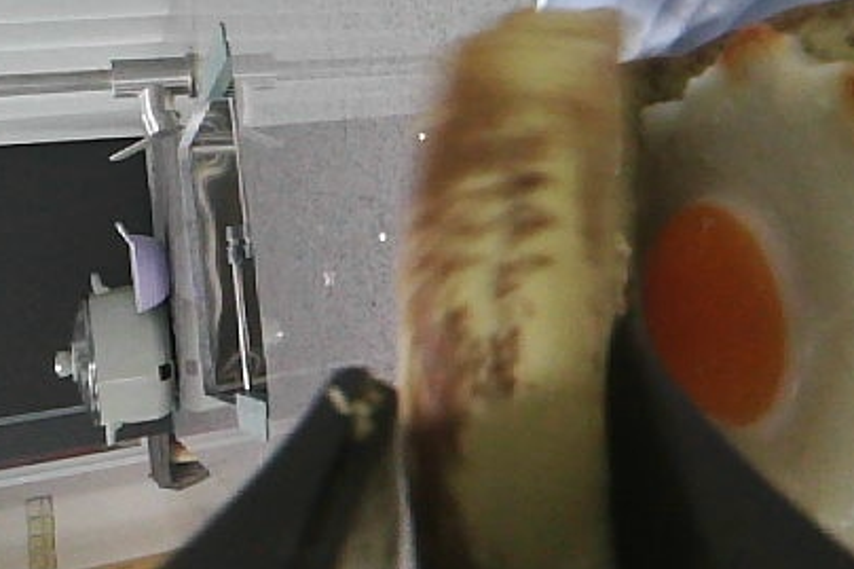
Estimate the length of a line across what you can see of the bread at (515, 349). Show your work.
True span ≈ 2.2 cm
Endpoints: (403, 348), (610, 350)
Span in the image = sqrt((610 - 403)^2 + (350 - 348)^2) = 207 px
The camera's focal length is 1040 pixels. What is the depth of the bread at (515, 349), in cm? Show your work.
Depth = focal length * true span / span in the image = 1040 * 2.2 / 207 = 11.1 cm
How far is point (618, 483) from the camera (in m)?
0.102
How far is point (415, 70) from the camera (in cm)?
44.2
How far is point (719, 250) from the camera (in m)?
0.173
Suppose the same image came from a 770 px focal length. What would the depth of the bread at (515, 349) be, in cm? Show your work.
Depth = focal length * true span / span in the image = 770 * 2.2 / 207 = 8.2 cm
